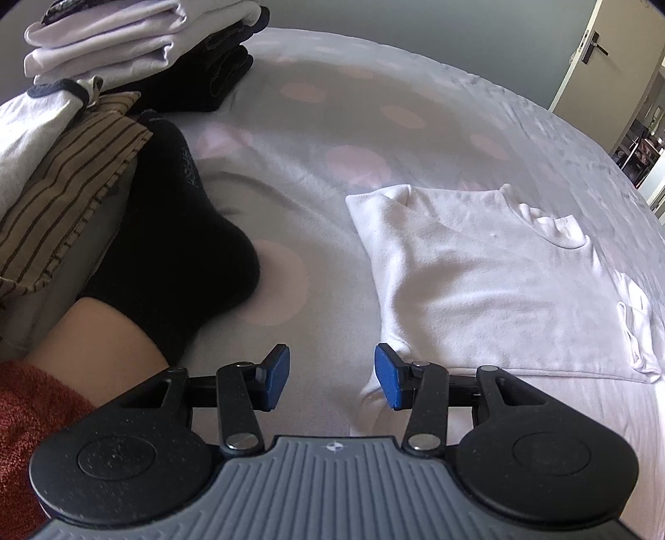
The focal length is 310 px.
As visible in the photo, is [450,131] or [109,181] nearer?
[109,181]

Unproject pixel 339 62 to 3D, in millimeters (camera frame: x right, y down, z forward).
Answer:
(8, -456, 544)

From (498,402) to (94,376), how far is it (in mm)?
171

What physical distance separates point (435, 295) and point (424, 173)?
17.4 cm

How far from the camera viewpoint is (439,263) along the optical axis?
0.782ft

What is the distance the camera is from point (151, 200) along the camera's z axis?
190mm

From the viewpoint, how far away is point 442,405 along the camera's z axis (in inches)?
2.89

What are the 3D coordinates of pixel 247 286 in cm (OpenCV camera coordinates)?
(-5.9, 0.6, 20.3)

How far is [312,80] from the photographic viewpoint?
0.446 meters

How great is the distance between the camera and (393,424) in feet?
0.553

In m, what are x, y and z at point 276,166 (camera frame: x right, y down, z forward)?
(-0.059, -0.110, 0.288)

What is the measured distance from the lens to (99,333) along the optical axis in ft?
0.424

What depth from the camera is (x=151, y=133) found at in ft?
0.617

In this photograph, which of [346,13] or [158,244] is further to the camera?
[346,13]

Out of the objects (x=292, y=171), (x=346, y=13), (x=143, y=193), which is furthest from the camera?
(x=346, y=13)

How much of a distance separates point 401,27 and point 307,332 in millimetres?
1834

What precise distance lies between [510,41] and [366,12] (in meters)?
0.867

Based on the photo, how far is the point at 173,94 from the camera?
0.983 feet

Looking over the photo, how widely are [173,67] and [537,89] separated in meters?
2.078

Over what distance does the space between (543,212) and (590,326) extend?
16.2 centimetres

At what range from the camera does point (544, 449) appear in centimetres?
4.8

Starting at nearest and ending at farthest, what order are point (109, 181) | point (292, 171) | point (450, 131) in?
point (109, 181) → point (292, 171) → point (450, 131)
